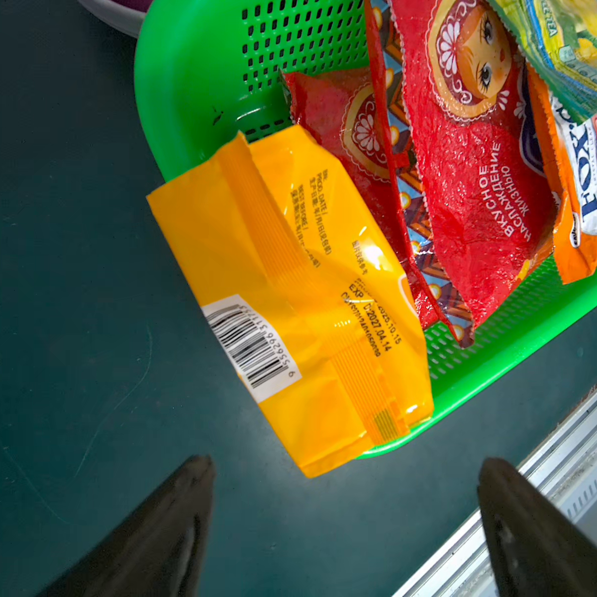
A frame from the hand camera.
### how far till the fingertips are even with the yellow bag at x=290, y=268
0.050 m.

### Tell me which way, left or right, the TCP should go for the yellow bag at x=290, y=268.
Left.

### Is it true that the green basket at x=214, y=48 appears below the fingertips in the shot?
No.

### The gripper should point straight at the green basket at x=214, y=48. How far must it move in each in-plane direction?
Left: 0.072 m / up: 0.116 m.

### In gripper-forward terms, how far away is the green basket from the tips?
0.155 m.

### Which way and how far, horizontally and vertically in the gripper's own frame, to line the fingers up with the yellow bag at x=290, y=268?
Left: 0.021 m / up: 0.039 m.

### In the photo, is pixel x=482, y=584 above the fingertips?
No.

